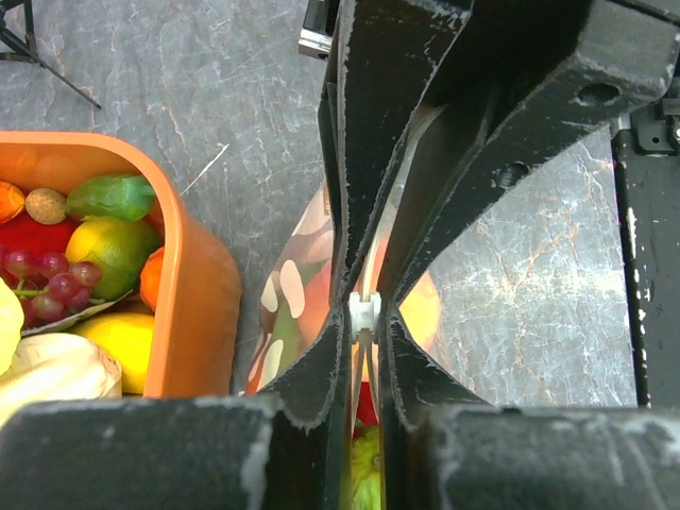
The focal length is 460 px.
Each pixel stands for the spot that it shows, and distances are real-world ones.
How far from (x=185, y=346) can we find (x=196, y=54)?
35.3cm

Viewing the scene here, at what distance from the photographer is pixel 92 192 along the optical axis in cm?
30.5

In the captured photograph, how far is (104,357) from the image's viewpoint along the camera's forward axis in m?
0.299

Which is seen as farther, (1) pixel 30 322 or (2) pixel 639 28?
(1) pixel 30 322

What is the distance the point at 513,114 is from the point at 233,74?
0.449m

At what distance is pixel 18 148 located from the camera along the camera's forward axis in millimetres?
304

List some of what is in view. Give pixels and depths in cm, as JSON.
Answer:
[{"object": "zipper", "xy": [363, 310], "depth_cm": 13.3}]

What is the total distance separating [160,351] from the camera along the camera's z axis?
9.82 inches

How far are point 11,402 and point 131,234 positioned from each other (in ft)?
0.472

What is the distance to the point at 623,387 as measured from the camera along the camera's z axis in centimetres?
35.7

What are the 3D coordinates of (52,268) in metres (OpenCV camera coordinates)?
(-0.197, 0.009, 0.328)

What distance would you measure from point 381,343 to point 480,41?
0.239ft

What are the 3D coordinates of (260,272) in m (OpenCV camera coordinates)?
(-0.072, 0.016, 0.430)

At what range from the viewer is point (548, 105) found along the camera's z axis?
0.091m

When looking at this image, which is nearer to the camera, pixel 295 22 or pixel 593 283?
pixel 593 283

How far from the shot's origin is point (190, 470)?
0.104ft

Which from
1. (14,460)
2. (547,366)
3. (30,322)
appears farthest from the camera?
(547,366)

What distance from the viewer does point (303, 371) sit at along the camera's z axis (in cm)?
9.1
